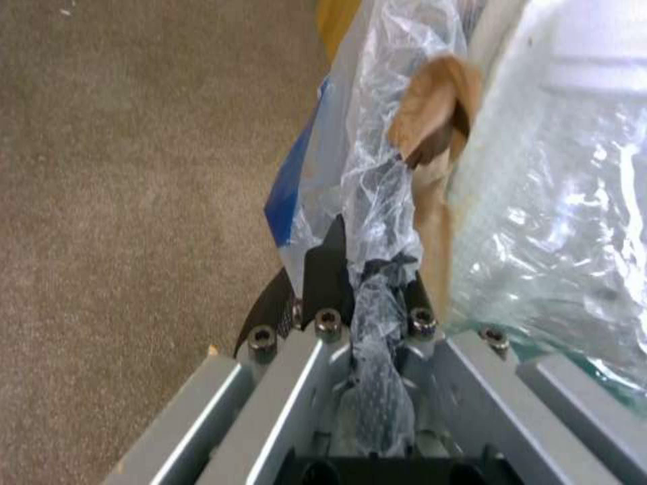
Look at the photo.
(1) What's the distance from my viewpoint to the spot at (x=56, y=24)? A rough figure will do.
Solution: 48 cm
(2) How distant is the spot at (x=143, y=130) from the spot at (x=70, y=42)? A rough figure will do.
Solution: 15 cm
(3) If I'm looking through this camera, how far away is the spot at (x=218, y=417)? A rough figure will do.
Solution: 8 cm
(4) Which one is deeper in the image, the spot at (x=343, y=253) or the spot at (x=201, y=352)?
Solution: The spot at (x=201, y=352)
(5) Distance from the spot at (x=56, y=24) to the spot at (x=201, y=352)? A rough figure will do.
Solution: 43 cm
(6) please estimate depth for the spot at (x=143, y=130)
A rough figure will do.
Solution: 47 cm
(7) How much distance separates the camera from the spot at (x=105, y=422)? A rough figure will do.
Solution: 32 cm
